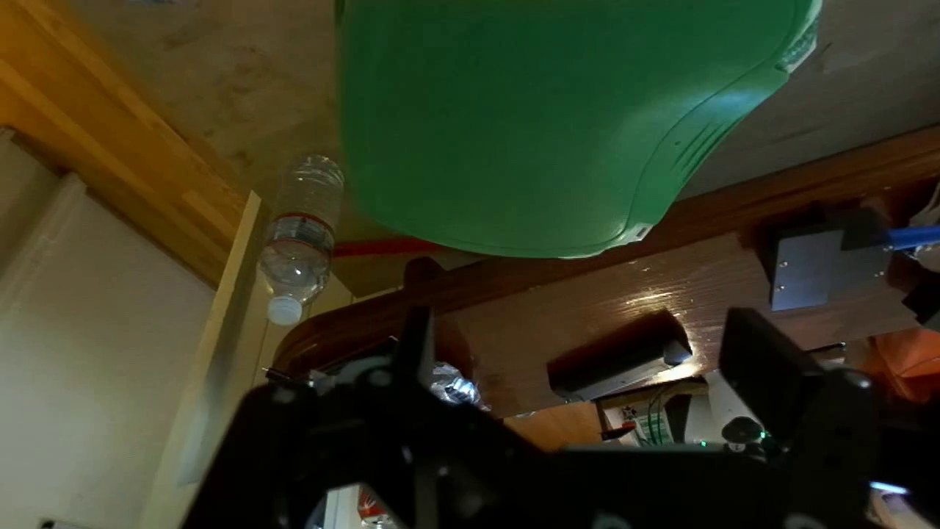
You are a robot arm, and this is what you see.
Hey, how would you shift the bottle located at <295, 258> so it ends up where the lid located at <285, 309> is? Use the camera's left/right, up/down and forward/back. I need it in centimeters. left 0.4 centimetres; down 4.5 centimetres; back 1.6 centimetres
Is the 2 centimetres opening of the gripper too small for the bottle? yes
